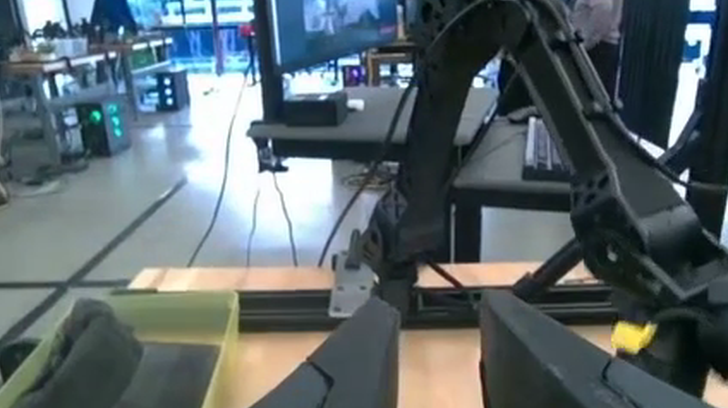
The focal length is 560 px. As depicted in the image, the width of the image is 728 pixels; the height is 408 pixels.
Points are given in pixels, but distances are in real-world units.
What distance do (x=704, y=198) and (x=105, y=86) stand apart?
5.56m

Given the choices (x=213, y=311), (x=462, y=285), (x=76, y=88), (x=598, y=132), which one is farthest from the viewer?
(x=76, y=88)

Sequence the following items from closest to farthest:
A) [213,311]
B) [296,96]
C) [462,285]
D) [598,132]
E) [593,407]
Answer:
[593,407]
[598,132]
[213,311]
[462,285]
[296,96]

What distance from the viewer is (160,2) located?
5.43 meters

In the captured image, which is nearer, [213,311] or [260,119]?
[213,311]

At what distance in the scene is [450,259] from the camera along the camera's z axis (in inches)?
43.03

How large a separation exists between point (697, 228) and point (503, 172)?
0.69m

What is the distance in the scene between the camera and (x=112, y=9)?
5.29 metres

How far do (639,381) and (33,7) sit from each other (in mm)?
6173

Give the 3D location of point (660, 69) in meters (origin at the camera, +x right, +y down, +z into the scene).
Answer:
(1.976, -0.899, 3.622)

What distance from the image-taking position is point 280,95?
1118 mm

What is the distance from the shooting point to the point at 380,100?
54.99 inches

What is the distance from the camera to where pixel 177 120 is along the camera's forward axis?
18.775 ft

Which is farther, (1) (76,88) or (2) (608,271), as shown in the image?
(1) (76,88)

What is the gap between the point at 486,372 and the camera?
0.10m

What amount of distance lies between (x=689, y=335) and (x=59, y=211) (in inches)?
156.72

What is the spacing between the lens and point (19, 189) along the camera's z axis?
4.18 metres

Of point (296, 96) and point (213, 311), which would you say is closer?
point (213, 311)

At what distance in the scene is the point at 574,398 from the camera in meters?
0.06

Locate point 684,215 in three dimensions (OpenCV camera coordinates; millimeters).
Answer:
(219, 8, 369)

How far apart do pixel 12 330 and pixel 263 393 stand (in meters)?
2.25

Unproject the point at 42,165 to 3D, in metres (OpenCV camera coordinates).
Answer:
(-2.598, -0.312, 4.555)

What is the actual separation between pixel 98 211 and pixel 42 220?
33.0 centimetres
